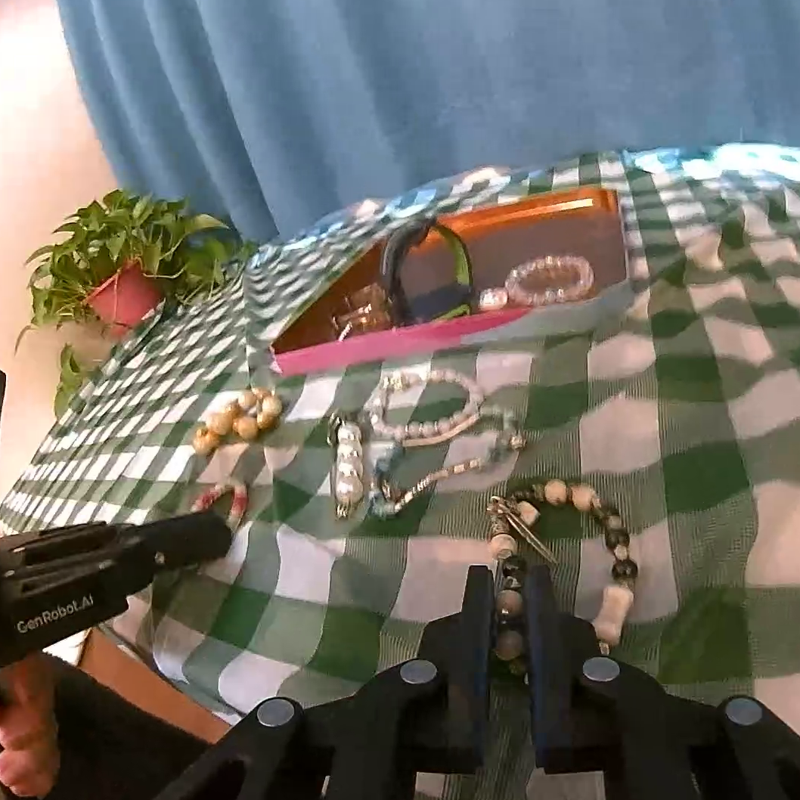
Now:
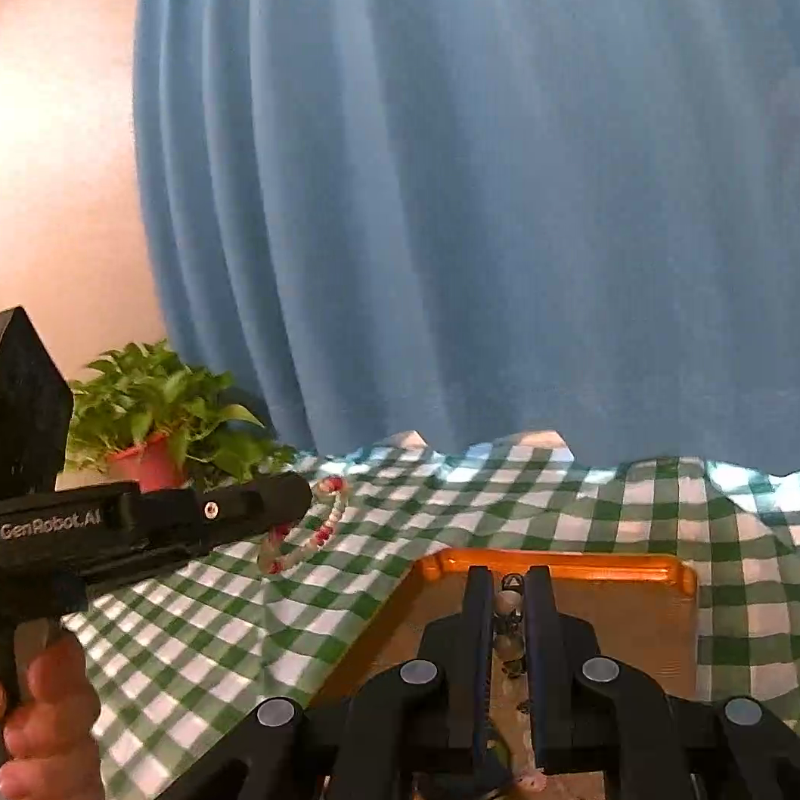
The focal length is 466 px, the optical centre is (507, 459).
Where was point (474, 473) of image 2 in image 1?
[423, 207]
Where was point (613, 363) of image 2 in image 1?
[527, 83]
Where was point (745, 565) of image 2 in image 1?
[662, 194]
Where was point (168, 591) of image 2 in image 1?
[156, 366]
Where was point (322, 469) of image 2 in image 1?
[284, 249]
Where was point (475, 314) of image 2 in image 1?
[407, 78]
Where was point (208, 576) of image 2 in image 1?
[191, 338]
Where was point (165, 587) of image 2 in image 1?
[152, 367]
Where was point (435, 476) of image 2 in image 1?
[388, 216]
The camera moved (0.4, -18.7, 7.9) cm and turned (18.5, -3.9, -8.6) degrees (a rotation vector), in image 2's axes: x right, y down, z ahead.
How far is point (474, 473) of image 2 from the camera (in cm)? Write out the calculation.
Same point in image 1: (423, 207)
Lens distortion: too large to triangulate
Depth by eye ≈ 59.7 cm
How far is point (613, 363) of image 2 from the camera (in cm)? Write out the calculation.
Same point in image 1: (527, 83)
Lens distortion: too large to triangulate
Depth by eye ≈ 46.1 cm
